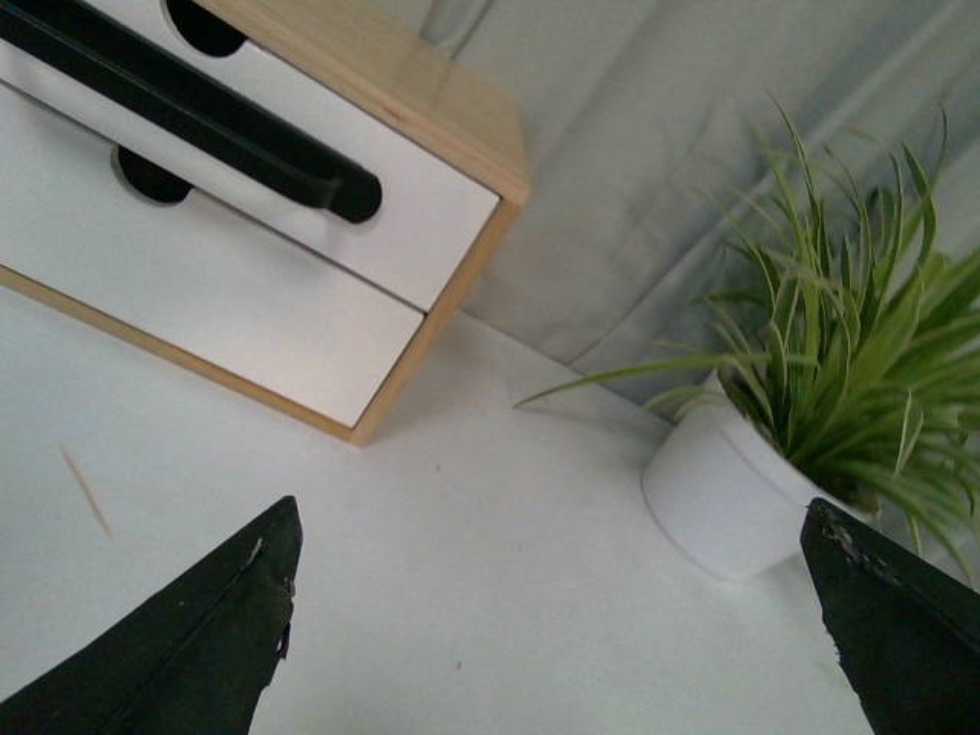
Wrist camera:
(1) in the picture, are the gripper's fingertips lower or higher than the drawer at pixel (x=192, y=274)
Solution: lower
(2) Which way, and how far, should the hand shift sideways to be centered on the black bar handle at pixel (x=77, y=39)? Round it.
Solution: 18 cm to the left
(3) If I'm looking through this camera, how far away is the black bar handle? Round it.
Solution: 25 cm
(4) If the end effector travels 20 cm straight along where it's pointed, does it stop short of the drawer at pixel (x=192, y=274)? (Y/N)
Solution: Y
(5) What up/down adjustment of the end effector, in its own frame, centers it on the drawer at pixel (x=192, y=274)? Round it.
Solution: 5 cm down
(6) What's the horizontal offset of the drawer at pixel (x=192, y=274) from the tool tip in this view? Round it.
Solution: 18 cm to the left
